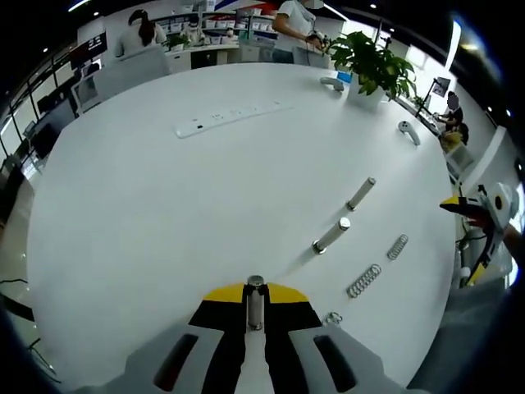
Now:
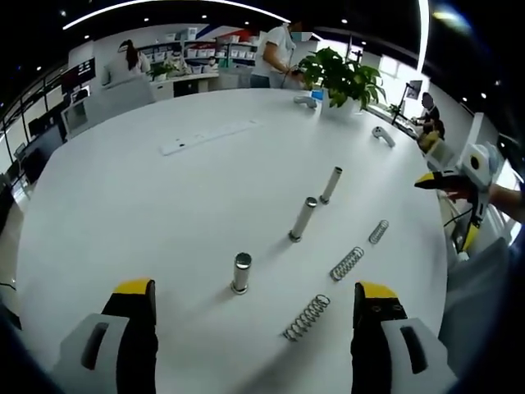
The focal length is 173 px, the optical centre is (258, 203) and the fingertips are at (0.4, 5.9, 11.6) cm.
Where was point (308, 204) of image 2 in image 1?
[340, 226]
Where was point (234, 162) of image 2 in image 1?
[256, 150]
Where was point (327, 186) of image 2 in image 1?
[356, 194]
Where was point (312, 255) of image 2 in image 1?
[332, 269]
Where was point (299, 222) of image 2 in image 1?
[327, 238]
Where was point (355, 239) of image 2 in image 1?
[374, 253]
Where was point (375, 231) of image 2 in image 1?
[394, 246]
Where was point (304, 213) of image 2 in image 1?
[335, 232]
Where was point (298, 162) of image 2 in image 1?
[324, 156]
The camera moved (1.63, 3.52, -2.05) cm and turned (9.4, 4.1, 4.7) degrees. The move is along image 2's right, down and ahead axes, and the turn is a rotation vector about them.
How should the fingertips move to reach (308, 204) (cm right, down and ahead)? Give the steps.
Match in image 1: (340, 226)
Lens distortion: small
Without the rotation = (340, 226) rotated by (-9.4, -4.1, -4.7) degrees = (330, 248)
Disparity in y = 248 − 204 = 44 px
Pixels from centre = 248 − 203 = 45 px
Depth = (focal length × move down − pixels from centre × move ahead) / disparity = (173 × 3.52 − 45 × (-2.05)) / 44 = (608.96 − (-92.25)) / 44 = 701.21 / 44 = 15.9 cm
Right of the camera = (x − centre x) × depth / focal length = (308 − 258) × 15.9 / 173 = 4.6 cm
Down from the camera = (y − centre y) × depth / focal length = (204 − 203) × 15.9 / 173 = 0.1 cm
From the fingertips = (right, down, depth) − fingertips = (4.6, 0.1, 15.9) − (0.4, 5.9, 11.6) = (4.2, -5.8, 4.3) cm
Is that point where the fingertips would close? no
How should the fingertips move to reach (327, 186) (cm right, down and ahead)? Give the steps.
Match in image 1: (356, 194)
Lens distortion: large, but it has little effect on this depth
Without the rotation = (356, 194) rotated by (-9.4, -4.1, -4.7) degrees = (340, 215)
Disparity in y = 215 − 186 = 29 px
Pixels from centre = 215 − 203 = 12 px
Depth = (focal length × move down − pixels from centre × move ahead) / disparity = (173 × 3.52 − 12 × (-2.05)) / 29 = (608.96 − (-24.6)) / 29 = 633.56 / 29 = 21.8 cm
Right of the camera ≈ 9.3 cm
Down from the camera ≈ -2.3 cm
From the fingertips = (right, down, depth) − fingertips = (9.3, -2.3, 21.8) − (0.4, 5.9, 11.6) = (8.9, -8.2, 10.2) cm
Is that point where the fingertips would close? no
